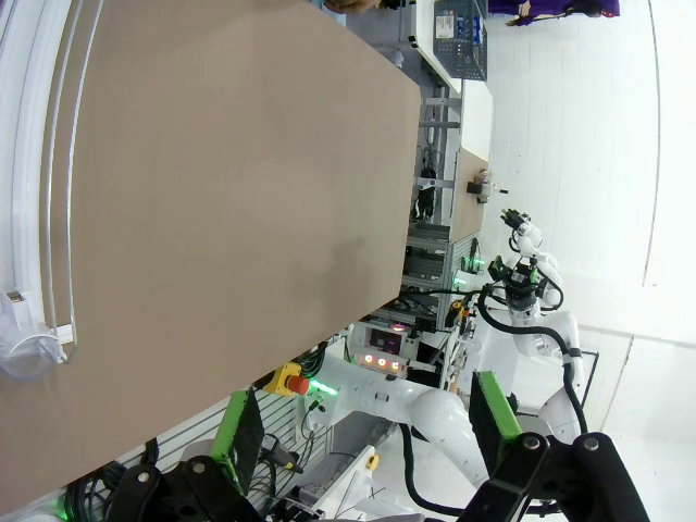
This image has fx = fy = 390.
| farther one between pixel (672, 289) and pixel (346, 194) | Pixel (672, 289). |
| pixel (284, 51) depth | 490 millimetres. |
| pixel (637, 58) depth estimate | 3148 millimetres. |
